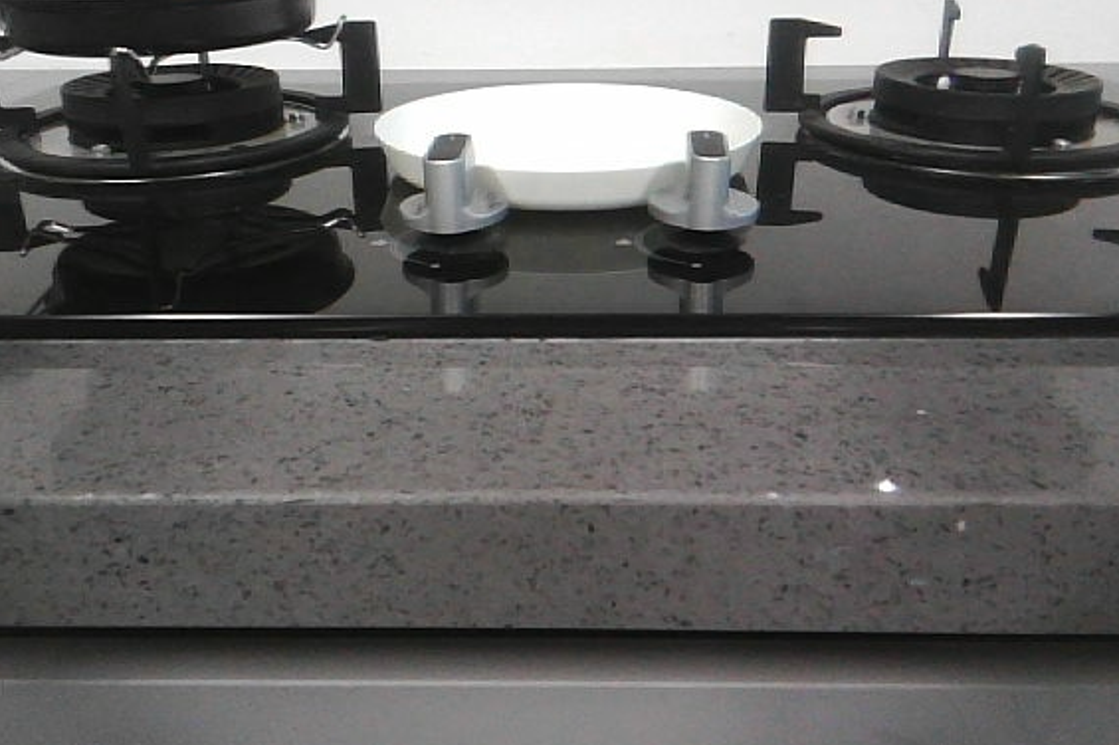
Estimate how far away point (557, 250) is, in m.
0.399
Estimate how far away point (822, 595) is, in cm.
24.2
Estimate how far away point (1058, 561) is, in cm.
23.6
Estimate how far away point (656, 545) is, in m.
0.237
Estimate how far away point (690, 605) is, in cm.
24.4
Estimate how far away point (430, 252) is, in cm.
36.2
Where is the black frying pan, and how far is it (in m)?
(121, 8), 0.429 m
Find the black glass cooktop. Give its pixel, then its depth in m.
(521, 205), 0.397 m
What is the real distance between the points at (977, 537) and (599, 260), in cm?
20.1
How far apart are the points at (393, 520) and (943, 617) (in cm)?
13.9
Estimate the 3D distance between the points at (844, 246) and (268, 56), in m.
0.506
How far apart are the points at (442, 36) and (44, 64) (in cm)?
32.9
